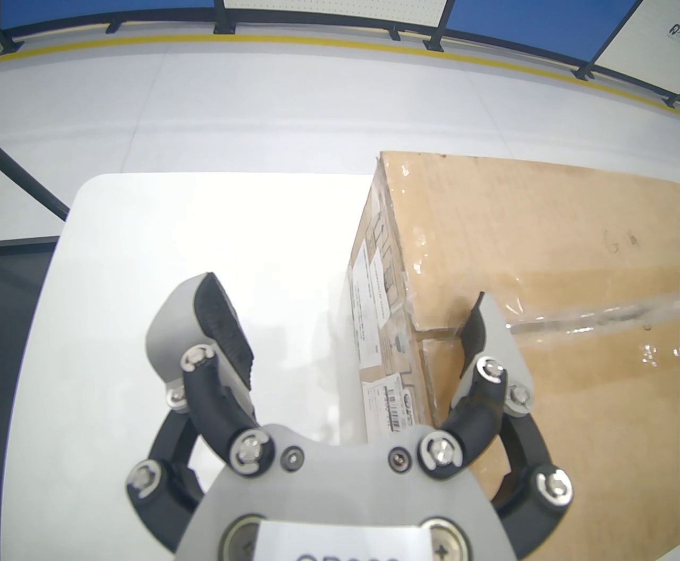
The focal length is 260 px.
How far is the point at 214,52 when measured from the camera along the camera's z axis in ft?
4.726

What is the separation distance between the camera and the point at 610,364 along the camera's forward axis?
12.3 centimetres

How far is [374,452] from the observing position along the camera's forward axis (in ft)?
0.204

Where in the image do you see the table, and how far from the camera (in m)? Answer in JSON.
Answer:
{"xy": [186, 224], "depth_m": 0.302}

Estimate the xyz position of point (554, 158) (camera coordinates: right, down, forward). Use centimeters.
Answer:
(126.0, -74.9, 146.3)

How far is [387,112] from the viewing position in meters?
1.413

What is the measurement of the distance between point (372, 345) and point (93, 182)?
404 millimetres

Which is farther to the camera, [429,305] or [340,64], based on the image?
[340,64]

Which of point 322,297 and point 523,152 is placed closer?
point 322,297

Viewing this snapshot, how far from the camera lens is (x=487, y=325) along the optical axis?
9.5 cm

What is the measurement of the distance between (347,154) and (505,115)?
3.797ft

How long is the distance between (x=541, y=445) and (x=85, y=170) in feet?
5.234

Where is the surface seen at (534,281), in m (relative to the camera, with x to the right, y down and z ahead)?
(0.104, 0.000, 0.138)

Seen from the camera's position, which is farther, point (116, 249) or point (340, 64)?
point (340, 64)

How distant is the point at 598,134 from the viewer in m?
1.681

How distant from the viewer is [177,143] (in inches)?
44.68

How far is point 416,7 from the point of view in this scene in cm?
159.7

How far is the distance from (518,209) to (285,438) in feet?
0.569
